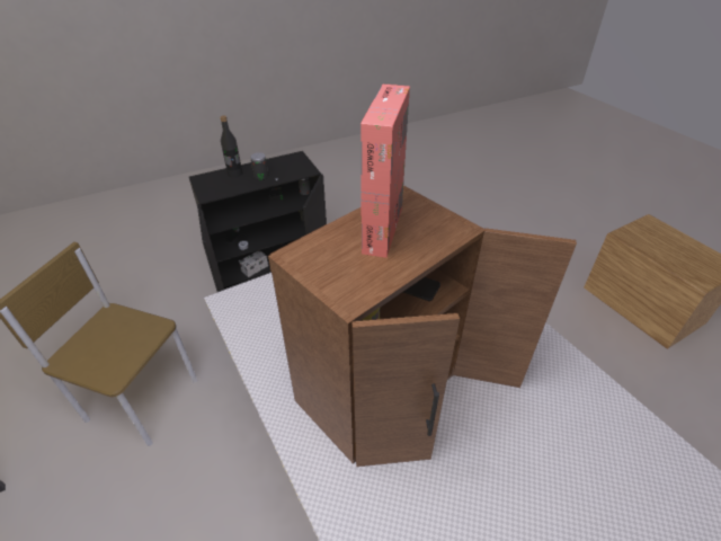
the spot at pixel (393, 438) to the box seen at (383, 167) dist (cm)	66.1
camera range to the box seen at (383, 167) (cm)	83.9
nearer to lens (the spot at pixel (466, 234) / the spot at pixel (469, 337))	spot at pixel (466, 234)
camera range to the spot at pixel (133, 318) (cm)	224.8
sensor-to-spot at pixel (450, 213) distance (cm)	109.7
the spot at pixel (394, 206) camera distance (cm)	97.6
distance from the spot at pixel (133, 318) to the spot at pixel (450, 213) (cm)	178.0
the spot at pixel (381, 451) depth (from camera) (cm)	116.2
